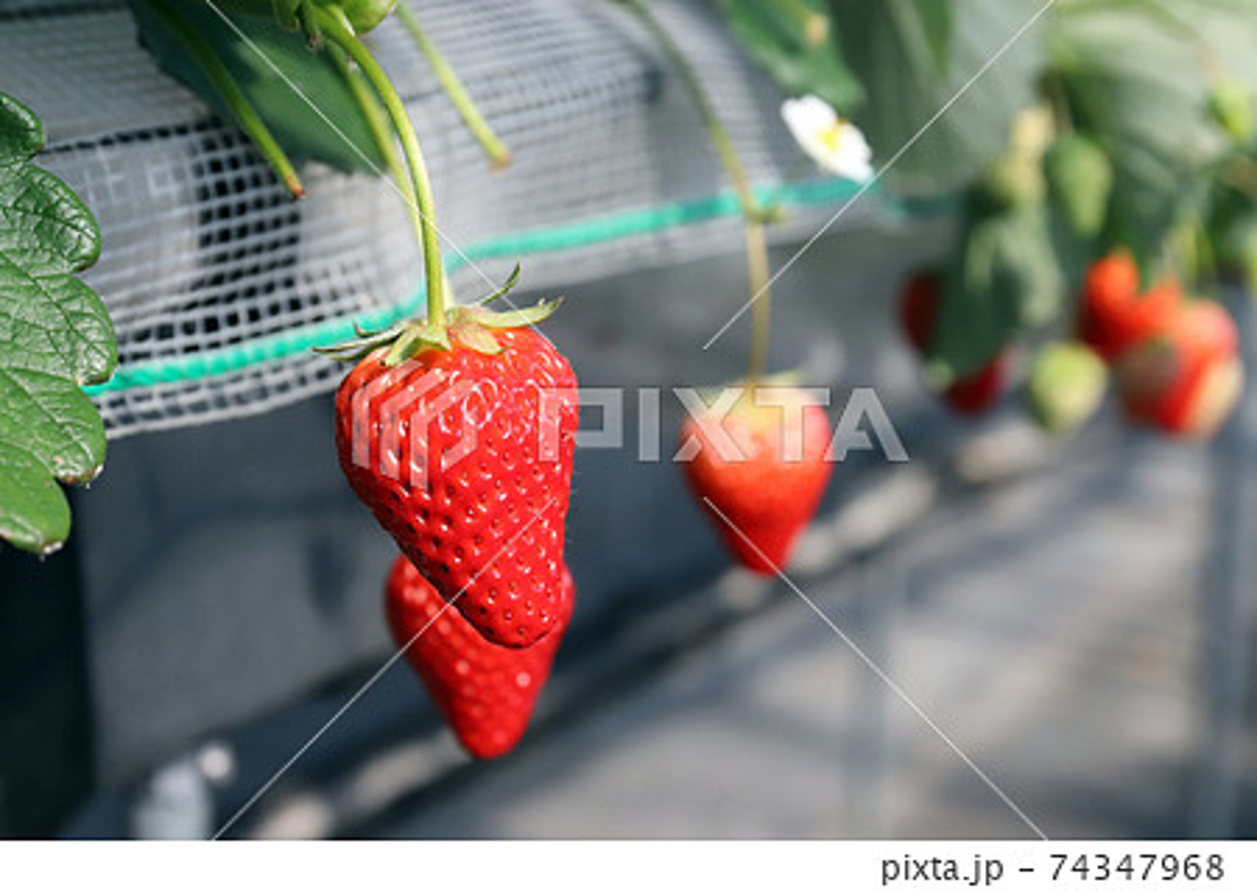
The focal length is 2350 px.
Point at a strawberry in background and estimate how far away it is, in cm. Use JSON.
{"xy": [761, 470], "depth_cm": 50.0}
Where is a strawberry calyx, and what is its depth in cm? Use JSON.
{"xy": [445, 330], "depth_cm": 36.9}
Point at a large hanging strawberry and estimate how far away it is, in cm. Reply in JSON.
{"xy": [470, 465], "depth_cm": 37.4}
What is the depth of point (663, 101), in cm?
52.9
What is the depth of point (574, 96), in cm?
50.0
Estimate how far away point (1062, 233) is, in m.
0.61
